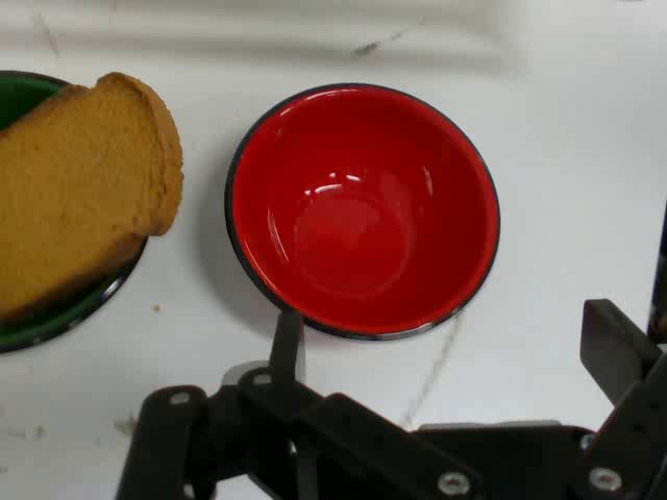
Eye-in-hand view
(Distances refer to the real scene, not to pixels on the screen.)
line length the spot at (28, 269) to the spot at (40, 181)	0.043 m
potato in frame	no
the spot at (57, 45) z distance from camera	0.396 m
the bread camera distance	0.310 m
